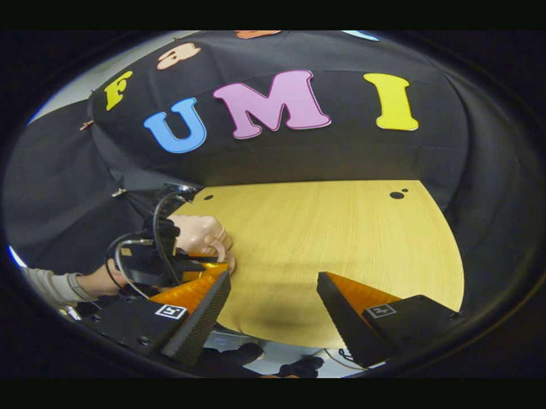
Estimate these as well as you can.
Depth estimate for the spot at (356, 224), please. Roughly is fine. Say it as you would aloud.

Forty-six centimetres.

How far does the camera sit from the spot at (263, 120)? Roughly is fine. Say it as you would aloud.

Fifty-seven centimetres.

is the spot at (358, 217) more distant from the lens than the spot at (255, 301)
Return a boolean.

True

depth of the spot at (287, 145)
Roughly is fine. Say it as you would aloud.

Sixty-four centimetres.

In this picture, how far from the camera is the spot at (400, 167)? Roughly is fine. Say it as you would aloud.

Fifty-four centimetres.

